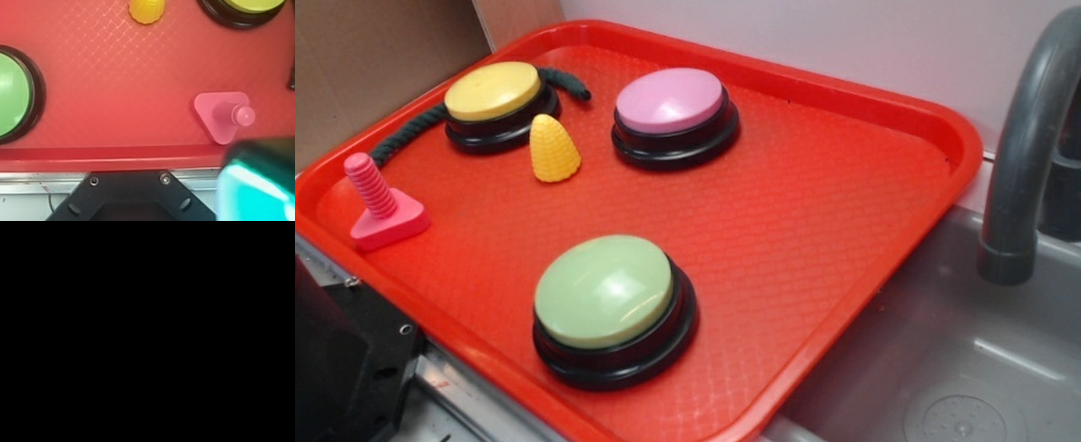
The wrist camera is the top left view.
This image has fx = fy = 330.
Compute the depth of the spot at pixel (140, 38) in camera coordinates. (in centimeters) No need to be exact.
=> Its depth is about 29 cm.
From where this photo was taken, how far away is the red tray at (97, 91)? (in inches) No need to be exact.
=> About 11 in.
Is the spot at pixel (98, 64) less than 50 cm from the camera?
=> Yes.
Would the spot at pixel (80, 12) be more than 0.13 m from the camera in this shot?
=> Yes.
